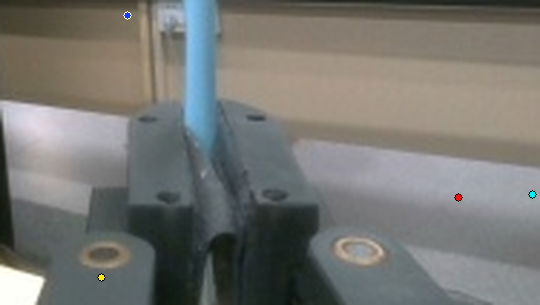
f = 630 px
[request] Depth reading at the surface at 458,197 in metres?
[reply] 2.0 meters
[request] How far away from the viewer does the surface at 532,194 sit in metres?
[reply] 2.1 meters
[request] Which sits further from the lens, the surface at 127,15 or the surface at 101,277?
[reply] the surface at 127,15
